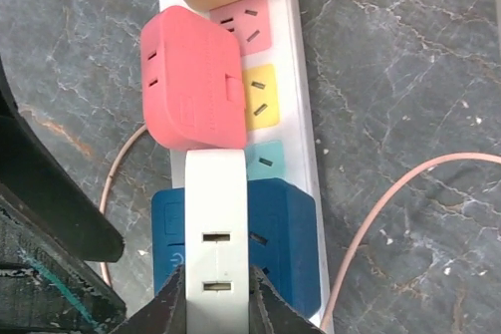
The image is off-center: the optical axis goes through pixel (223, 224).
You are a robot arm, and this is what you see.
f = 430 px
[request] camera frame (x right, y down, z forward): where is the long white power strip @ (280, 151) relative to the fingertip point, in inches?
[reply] (1.2, -2.1, 2.8)
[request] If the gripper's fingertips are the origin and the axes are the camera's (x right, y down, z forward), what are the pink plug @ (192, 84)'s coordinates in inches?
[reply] (-0.5, -3.2, 1.8)
